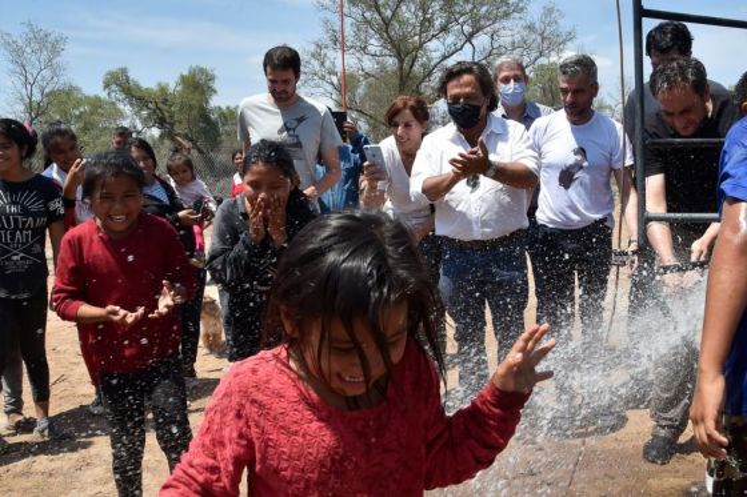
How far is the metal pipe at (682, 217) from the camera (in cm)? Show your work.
Edge pixels: (645, 217), (719, 218)
True size ≈ 27.9 cm
Apparent size = √((719 - 645)² + (218 - 217)²) = 74 px
Focal length ≈ 760 px
Depth = focal length · true size / apparent size = 760 · 27.9 / 74 = 286.5 cm
